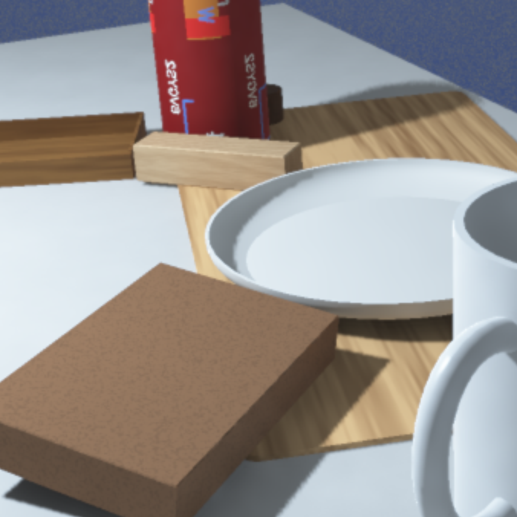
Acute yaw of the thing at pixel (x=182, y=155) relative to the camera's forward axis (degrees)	64
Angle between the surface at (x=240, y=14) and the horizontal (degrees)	90
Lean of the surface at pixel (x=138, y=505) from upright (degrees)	0
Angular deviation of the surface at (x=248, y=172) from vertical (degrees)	0
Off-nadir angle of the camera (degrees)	66
